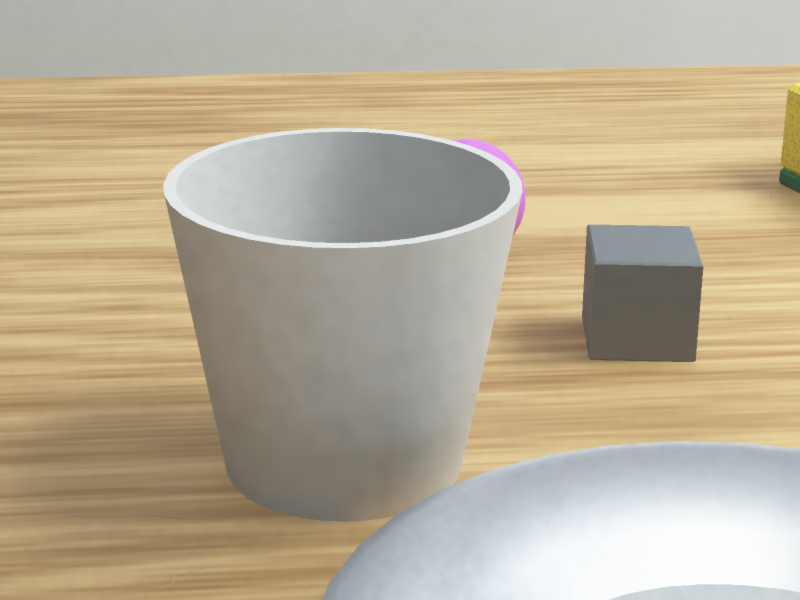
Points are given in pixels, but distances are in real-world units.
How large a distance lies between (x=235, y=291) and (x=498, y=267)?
2.53 inches

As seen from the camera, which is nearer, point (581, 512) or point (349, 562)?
point (349, 562)

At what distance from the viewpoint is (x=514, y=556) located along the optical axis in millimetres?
412

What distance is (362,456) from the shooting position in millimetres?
438

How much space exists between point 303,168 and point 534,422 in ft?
0.309

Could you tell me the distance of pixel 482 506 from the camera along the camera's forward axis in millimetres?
421

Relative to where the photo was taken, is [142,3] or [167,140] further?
[142,3]

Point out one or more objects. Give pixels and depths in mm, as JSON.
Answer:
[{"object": "cube", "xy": [641, 293], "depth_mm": 527}]

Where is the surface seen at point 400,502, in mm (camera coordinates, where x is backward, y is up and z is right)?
(-450, -50, 0)

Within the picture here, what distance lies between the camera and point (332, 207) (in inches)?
19.21

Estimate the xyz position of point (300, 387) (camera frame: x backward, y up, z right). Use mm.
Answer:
(-428, -21, -23)

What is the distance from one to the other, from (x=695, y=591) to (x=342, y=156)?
0.152 m

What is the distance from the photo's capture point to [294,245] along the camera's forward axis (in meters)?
0.407

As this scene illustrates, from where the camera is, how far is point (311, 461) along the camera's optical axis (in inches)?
17.29

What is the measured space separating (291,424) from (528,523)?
0.062 metres

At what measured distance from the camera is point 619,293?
528 millimetres

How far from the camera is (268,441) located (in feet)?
1.447

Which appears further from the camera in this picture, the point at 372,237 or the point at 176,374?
the point at 176,374
